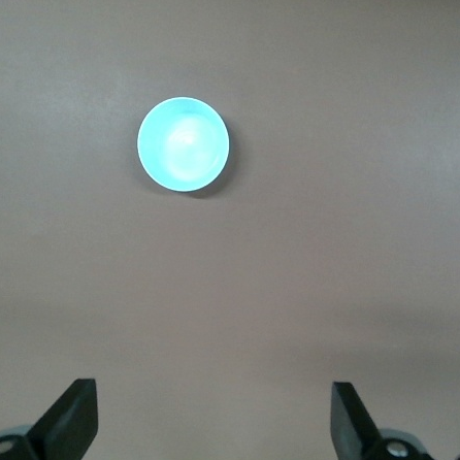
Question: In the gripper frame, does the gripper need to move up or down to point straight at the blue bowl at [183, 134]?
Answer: Up.

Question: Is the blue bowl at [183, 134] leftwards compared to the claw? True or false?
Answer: True.

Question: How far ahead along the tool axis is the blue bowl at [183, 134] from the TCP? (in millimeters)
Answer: Approximately 408 millimeters.

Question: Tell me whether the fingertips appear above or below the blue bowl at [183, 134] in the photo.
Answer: Below.

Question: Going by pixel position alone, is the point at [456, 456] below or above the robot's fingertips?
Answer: Below.

